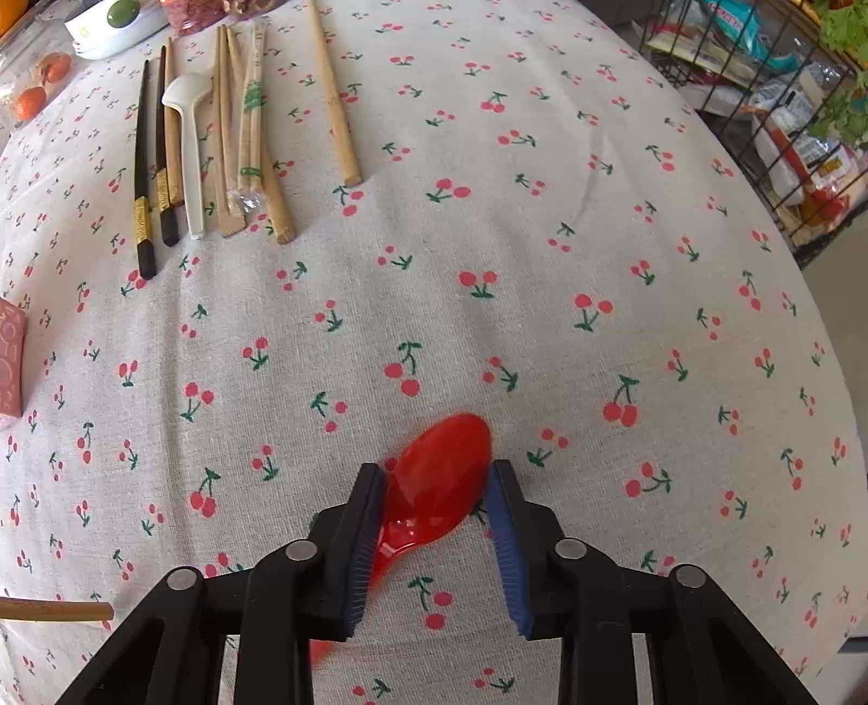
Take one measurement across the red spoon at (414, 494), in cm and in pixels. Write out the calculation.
Physical size: about 2.5 cm
Edges: (391, 471), (450, 530)
Size in the image = sqrt((450 - 391)^2 + (530 - 471)^2) = 83 px
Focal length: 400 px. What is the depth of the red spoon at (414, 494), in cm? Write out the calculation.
Distance = focal length * physical size / size in the image = 400 * 2.5 / 83 = 12.0 cm
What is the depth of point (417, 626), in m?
0.109
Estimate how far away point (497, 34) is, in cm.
18.8
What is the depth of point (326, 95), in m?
0.168
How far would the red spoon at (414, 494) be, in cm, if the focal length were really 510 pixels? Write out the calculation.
Distance = focal length * physical size / size in the image = 510 * 2.5 / 83 = 15.4 cm
